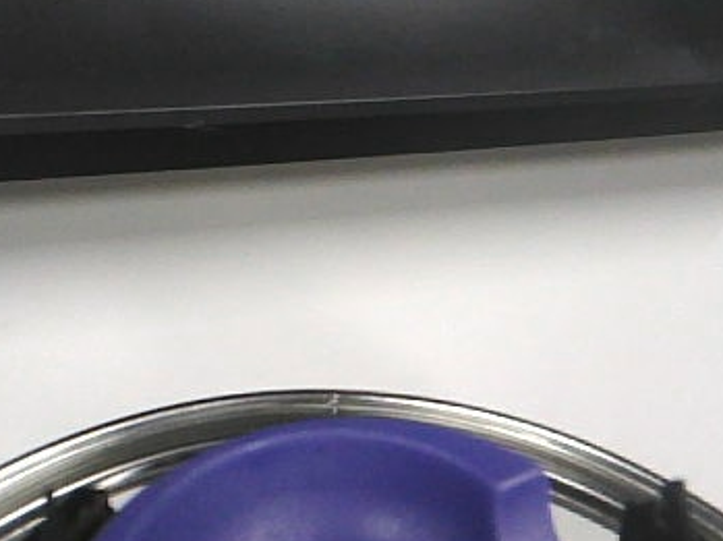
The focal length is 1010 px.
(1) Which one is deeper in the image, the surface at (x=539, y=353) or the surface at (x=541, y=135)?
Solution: The surface at (x=539, y=353) is the farther one.
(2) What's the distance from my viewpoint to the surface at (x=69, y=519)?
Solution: 10.0 cm.
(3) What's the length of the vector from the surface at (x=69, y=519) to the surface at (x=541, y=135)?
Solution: Estimated: 32.0 cm.
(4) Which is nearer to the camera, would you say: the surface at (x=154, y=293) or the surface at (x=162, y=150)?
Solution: Should be the surface at (x=162, y=150).
